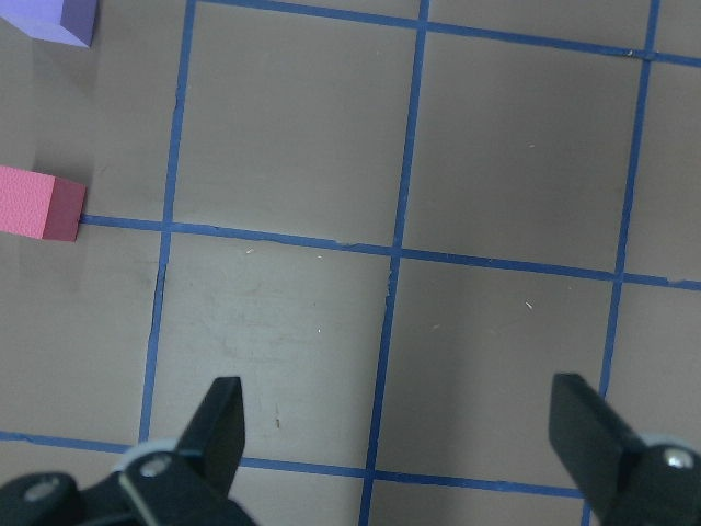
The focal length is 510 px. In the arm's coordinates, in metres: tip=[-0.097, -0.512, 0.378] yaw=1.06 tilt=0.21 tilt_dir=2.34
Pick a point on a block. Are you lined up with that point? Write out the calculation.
Block: at (39, 203)
Going straight down, the gripper lands at: (357, 296)
Offset right in the image ≈ -0.291 m
Offset up in the image ≈ 0.095 m
Image right, in the arm's axes = (cos(yaw), sin(yaw)) = (cos(1.06), sin(1.06)) = (0.489, 0.872)
Image up, in the arm's axes = (-sin(yaw), cos(yaw)) = (-0.872, 0.489)
Move = offset right × image right + offset up × image up = -0.291 × (0.489, 0.872) + 0.095 × (-0.872, 0.489) = (-0.225, -0.207) m
Target = tip + move = (-0.097, -0.512) + (-0.225, -0.207) = (-0.322, -0.719) m
Distance to move = √((-0.225)² + (-0.207)²) = 0.306 m
Lined up (within 0.02 m)? 0.306 ≥ 0.02, so no
